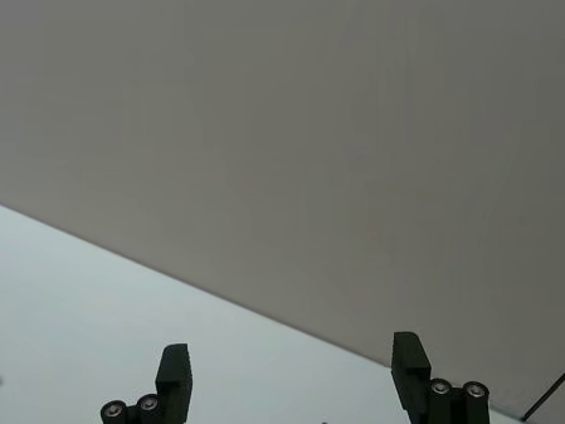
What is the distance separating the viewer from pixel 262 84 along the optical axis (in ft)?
1.163

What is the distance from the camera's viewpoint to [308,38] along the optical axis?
1.056 ft

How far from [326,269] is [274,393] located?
0.117 metres

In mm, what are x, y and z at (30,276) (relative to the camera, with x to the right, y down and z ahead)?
(-239, 61, 468)

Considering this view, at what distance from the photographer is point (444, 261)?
15.23 inches

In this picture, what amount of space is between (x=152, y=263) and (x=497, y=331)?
0.330 m

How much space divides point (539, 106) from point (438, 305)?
0.613 ft

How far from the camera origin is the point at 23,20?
39.6cm

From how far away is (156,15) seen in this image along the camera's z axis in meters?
0.352

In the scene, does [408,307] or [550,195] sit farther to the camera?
[408,307]

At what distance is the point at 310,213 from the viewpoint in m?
0.408

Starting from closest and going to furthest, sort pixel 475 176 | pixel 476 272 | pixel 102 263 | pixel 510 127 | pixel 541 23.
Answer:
pixel 541 23 → pixel 510 127 → pixel 475 176 → pixel 476 272 → pixel 102 263

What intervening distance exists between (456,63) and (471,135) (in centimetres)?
4.9

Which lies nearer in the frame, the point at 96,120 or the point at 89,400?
the point at 89,400

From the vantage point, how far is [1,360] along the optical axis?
40.1 cm

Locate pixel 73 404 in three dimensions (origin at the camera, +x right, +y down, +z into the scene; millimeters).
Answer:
(-164, 152, 388)

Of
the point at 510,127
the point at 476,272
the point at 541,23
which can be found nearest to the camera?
the point at 541,23

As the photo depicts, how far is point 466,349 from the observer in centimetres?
43.3

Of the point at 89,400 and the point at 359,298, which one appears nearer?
the point at 89,400

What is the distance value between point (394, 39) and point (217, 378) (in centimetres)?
31.1

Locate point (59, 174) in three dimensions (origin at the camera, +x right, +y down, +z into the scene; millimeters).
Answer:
(-219, -37, 485)

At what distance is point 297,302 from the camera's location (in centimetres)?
47.4

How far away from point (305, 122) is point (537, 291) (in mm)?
215
